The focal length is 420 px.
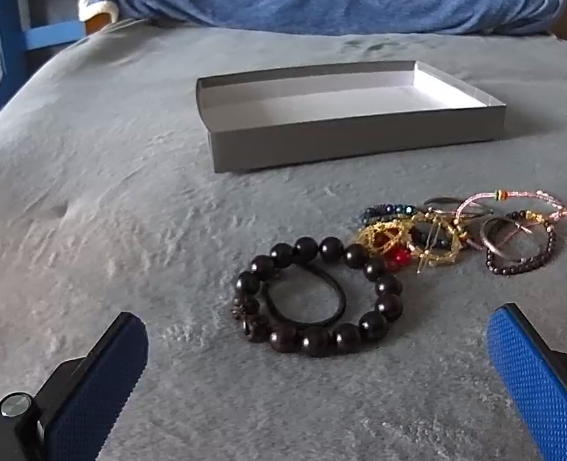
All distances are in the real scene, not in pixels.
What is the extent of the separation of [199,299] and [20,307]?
115mm

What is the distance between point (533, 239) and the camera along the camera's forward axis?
255 millimetres

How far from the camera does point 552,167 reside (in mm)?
336

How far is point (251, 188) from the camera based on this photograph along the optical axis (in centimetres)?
32.4

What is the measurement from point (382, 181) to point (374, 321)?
0.156 meters

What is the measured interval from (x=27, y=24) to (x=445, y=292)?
7.241 ft

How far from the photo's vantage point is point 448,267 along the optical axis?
237 millimetres

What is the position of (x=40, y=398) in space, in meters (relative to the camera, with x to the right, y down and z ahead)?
(-0.052, 0.037, 0.075)

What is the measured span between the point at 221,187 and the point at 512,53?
2.576ft

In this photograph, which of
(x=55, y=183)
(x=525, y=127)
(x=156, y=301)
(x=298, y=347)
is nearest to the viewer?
(x=298, y=347)

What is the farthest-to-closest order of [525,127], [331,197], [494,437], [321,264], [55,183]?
[525,127] → [55,183] → [331,197] → [321,264] → [494,437]

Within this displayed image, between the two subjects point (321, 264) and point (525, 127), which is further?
point (525, 127)

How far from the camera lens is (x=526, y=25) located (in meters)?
0.933

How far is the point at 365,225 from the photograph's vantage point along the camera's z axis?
27.4 cm

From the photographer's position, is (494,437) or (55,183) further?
(55,183)

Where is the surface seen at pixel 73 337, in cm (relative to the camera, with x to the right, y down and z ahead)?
(-11.2, 5.8, 20.1)

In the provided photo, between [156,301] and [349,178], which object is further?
[349,178]

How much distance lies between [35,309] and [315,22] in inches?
39.49

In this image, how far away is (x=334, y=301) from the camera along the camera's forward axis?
0.222 m

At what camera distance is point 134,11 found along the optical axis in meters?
0.972

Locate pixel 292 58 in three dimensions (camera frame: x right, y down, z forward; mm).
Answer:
(12, -290, 675)

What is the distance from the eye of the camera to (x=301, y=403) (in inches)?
6.65
